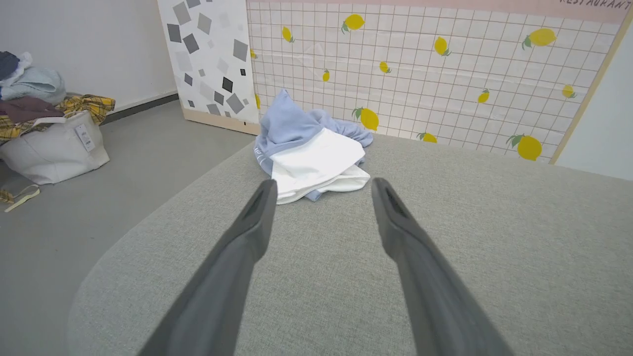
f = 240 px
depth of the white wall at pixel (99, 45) About 127 centimeters from the camera.
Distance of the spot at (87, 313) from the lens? Approximately 24 centimeters.
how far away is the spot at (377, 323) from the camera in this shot 20 centimeters or so.
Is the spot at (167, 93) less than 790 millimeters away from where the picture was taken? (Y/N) N
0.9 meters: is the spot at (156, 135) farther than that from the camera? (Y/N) Y
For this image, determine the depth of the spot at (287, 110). 32 centimeters or so.
